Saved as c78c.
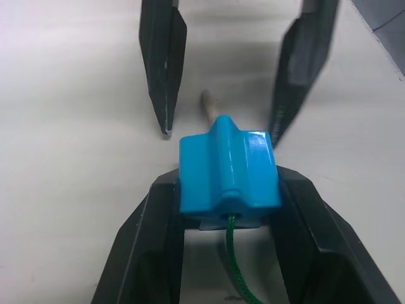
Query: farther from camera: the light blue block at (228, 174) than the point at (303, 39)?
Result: No
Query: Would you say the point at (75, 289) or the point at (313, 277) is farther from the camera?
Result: The point at (75, 289)
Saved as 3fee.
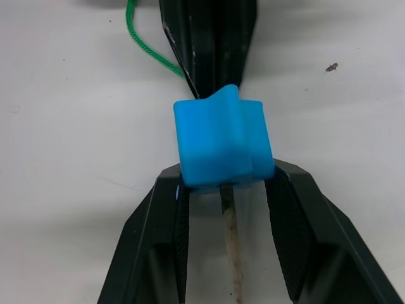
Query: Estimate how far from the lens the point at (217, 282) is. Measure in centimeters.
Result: 8.5 cm
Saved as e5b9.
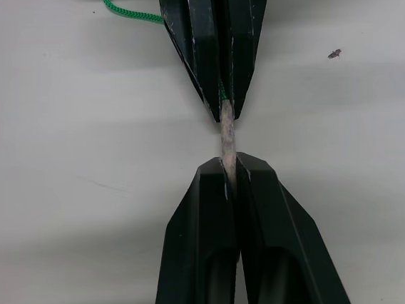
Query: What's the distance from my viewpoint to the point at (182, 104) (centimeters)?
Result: 11.3 cm
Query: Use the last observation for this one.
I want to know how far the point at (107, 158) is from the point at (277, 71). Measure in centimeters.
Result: 7.9 cm
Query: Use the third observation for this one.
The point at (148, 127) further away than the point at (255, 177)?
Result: Yes
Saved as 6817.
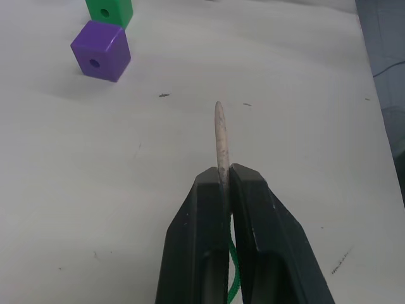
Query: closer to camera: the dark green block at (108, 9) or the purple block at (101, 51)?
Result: The purple block
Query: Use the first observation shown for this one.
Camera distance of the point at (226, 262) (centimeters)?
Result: 8.7 cm
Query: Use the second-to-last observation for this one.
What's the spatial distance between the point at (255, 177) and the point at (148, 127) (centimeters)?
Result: 5.3 cm
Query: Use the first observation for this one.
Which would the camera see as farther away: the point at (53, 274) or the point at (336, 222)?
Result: The point at (53, 274)
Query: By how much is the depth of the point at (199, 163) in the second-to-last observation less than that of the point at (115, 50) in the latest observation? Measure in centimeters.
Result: 6.5 cm
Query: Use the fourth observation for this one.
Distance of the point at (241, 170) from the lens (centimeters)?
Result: 8.9 cm
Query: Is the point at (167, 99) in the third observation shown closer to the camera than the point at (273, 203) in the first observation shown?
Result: No
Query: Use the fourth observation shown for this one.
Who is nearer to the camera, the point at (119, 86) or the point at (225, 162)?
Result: The point at (225, 162)
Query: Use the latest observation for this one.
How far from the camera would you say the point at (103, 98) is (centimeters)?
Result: 17.9 cm
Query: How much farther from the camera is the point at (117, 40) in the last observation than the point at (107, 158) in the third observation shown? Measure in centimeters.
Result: 6.4 cm
